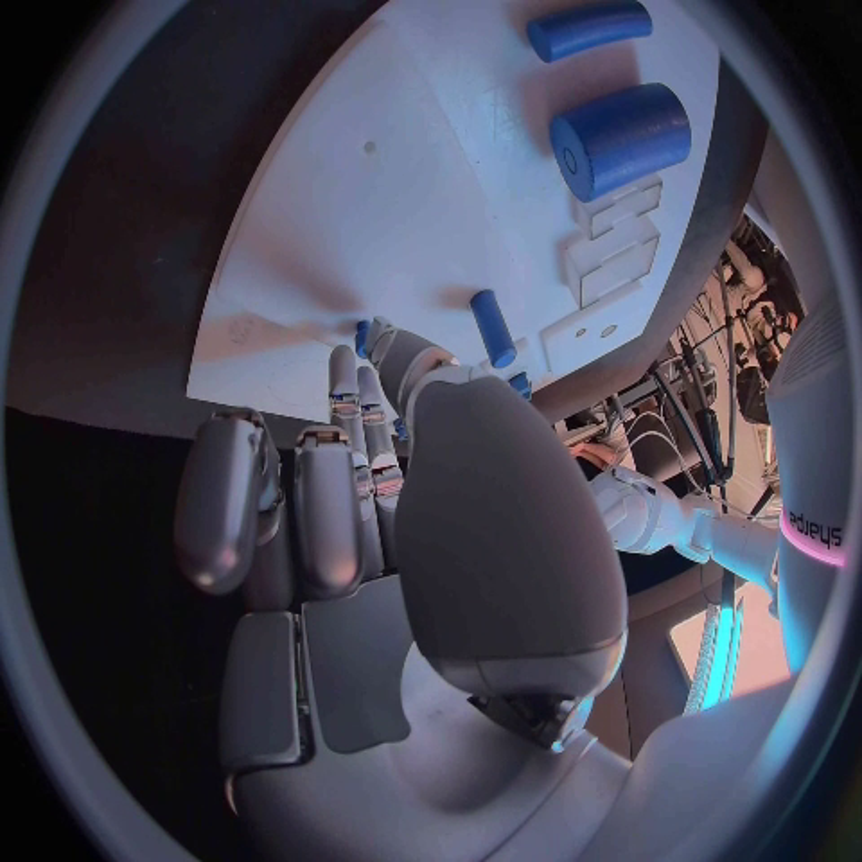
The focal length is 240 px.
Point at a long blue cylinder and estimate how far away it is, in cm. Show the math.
Position in the image: (494, 333)
Opposite edges: (480, 291), (506, 366)
Size in the image = √((506 − 480)² + (366 − 291)²) = 79 px
Actual size ≈ 4.2 cm
Depth = focal length × actual size ÷ size in the image = 240 × 4.2 ÷ 79 = 12.8 cm
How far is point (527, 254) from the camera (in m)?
0.13
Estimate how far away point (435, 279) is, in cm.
13.6
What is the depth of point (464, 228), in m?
0.11
